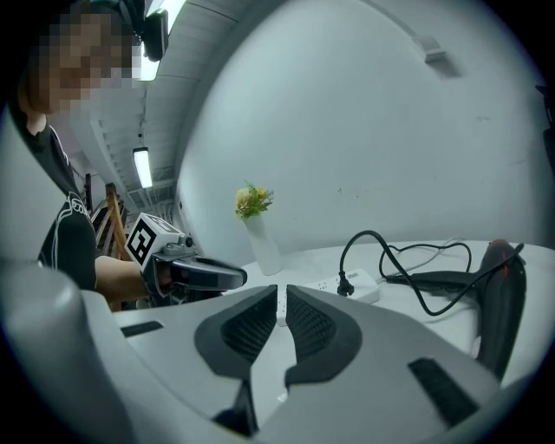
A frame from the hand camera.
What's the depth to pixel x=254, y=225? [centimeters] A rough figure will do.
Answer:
46 centimeters
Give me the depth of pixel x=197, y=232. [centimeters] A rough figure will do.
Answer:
220 centimeters
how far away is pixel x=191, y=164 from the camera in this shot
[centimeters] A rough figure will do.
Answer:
149 centimeters
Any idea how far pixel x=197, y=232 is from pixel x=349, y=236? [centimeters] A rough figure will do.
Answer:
248 centimeters
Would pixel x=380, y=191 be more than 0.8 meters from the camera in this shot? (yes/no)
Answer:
no
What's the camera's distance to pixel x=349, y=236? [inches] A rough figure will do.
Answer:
19 inches
